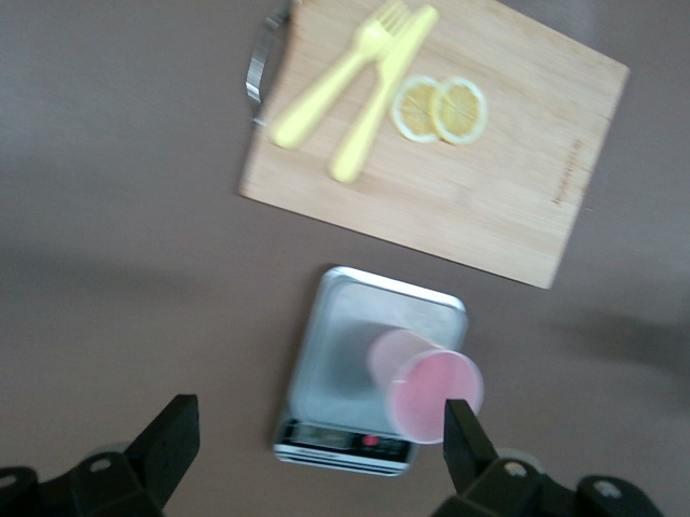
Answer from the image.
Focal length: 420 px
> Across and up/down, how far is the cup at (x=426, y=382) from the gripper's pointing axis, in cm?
right 6.9, down 4.1
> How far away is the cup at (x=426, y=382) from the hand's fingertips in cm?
16.6
